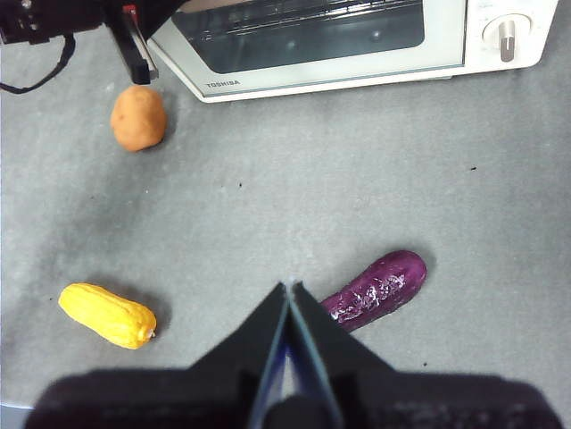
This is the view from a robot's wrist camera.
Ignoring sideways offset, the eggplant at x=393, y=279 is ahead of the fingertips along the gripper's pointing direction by 17.5 cm.
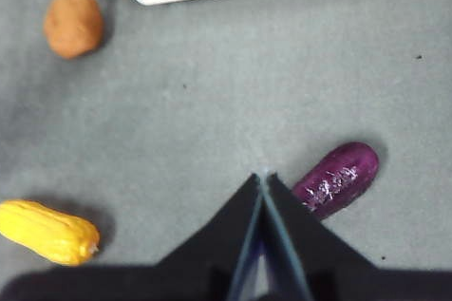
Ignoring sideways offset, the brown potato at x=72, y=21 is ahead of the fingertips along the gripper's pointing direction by 38.5 cm.
